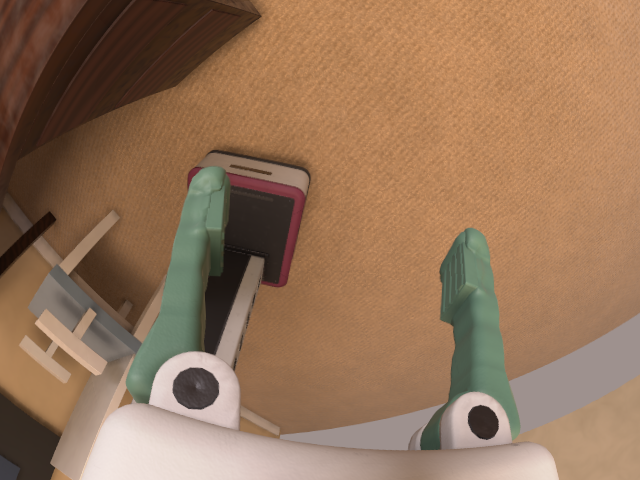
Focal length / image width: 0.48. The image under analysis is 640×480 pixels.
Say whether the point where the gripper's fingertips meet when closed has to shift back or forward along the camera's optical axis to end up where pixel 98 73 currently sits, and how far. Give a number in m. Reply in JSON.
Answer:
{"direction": "forward", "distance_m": 0.253}

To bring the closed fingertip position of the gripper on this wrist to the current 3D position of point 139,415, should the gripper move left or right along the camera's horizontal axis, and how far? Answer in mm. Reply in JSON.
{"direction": "left", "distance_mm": 37}

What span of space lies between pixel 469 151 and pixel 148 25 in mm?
1057

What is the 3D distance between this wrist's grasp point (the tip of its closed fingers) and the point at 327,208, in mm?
1077

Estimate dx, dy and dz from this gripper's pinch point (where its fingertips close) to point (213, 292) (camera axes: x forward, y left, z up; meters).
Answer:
(0.729, 0.324, -0.162)

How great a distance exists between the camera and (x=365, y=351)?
5.721ft

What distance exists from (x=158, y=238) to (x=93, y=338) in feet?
1.913

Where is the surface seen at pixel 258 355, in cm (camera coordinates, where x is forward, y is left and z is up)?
(185.1, 39.2, -73.6)

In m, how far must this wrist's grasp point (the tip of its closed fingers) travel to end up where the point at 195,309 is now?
0.080

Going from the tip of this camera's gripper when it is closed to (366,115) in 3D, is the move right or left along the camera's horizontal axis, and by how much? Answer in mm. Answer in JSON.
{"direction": "right", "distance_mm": 147}

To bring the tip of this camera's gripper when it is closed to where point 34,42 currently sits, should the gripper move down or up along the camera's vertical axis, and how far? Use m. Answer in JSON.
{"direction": "up", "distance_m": 0.252}

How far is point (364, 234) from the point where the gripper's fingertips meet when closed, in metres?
1.142

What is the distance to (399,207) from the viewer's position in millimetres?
1179

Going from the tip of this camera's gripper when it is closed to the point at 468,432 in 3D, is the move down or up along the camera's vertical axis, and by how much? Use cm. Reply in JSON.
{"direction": "down", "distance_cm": 5.0}

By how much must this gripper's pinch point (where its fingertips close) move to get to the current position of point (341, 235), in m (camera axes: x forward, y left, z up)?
(1.140, -0.078, 0.011)

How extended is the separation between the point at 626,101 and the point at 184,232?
5.354ft

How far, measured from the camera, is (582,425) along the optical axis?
2376 mm

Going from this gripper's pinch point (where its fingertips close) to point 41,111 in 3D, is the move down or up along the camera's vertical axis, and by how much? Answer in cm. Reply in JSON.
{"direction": "up", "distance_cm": 20.2}

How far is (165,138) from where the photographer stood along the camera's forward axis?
1.063 meters

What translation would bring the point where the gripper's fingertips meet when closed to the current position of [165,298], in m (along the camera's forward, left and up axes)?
(-0.065, 0.049, -0.022)
